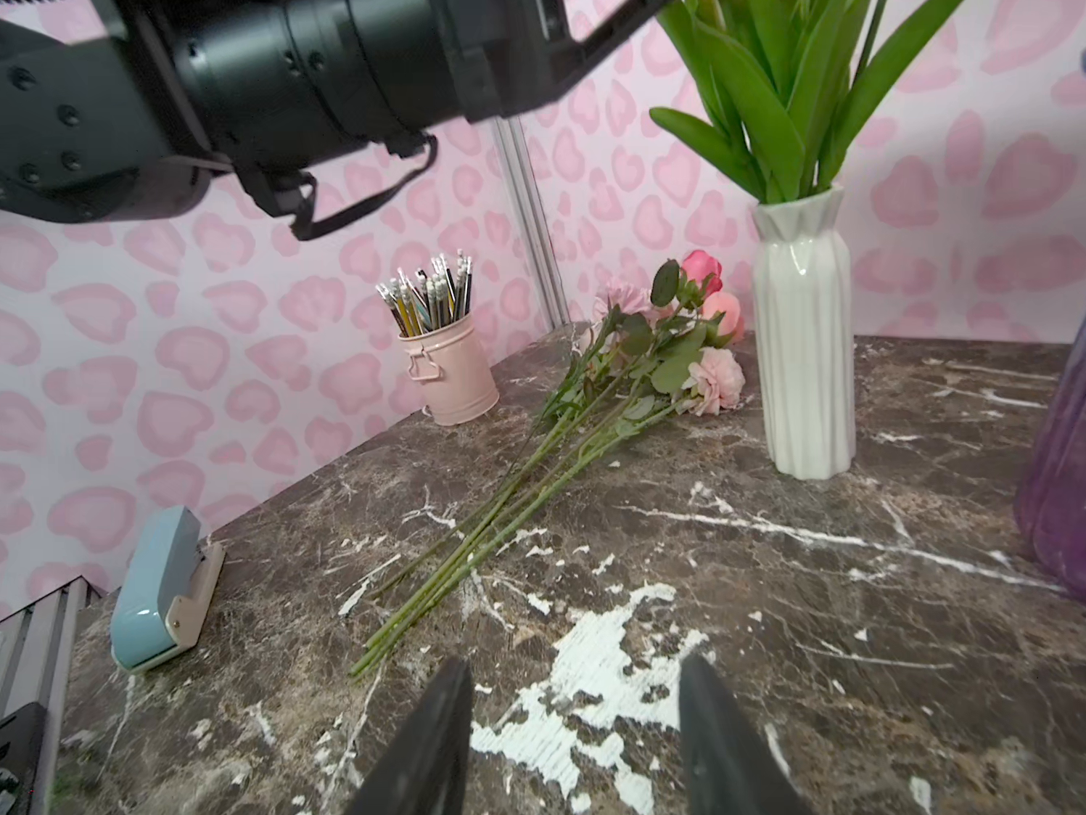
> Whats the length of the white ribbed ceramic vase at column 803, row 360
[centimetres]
17.9 centimetres.
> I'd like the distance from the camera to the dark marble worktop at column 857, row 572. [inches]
11.1 inches.
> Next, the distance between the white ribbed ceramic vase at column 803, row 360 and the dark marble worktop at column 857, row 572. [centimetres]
12.3 centimetres.
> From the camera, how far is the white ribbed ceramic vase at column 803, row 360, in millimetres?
315 millimetres.
